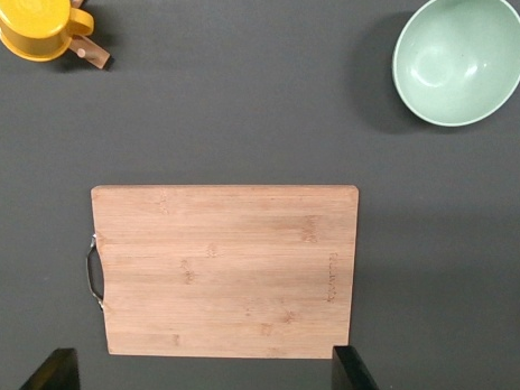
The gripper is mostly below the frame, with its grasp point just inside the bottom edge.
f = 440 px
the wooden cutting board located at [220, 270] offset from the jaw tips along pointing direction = 396 mm
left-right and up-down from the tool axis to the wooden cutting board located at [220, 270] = 9 mm to the left / 50 mm down
